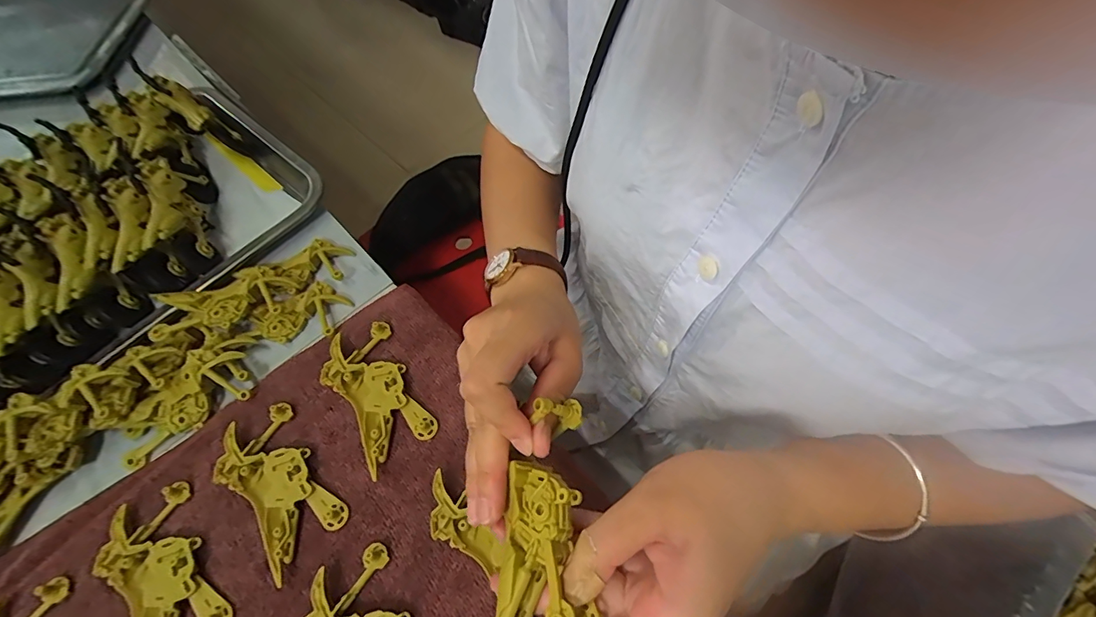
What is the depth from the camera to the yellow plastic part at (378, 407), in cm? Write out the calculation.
Opposite edges: (384, 322), (374, 481)
True size across the line of sight: about 10.9 cm
Size in the image = sqrt((384 - 374)^2 + (481 - 322)^2) = 159 px
Focal length: about 460 px
Depth = focal length * true size / size in the image = 460 * 10.9 / 159 = 31.5 cm
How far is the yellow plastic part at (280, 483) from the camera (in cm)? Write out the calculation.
Opposite edges: (286, 403), (276, 587)
True size across the line of sight: about 11.6 cm
Size in the image = sqrt((286 - 276)^2 + (587 - 403)^2) = 184 px
Depth = focal length * true size / size in the image = 460 * 11.6 / 184 = 29.0 cm
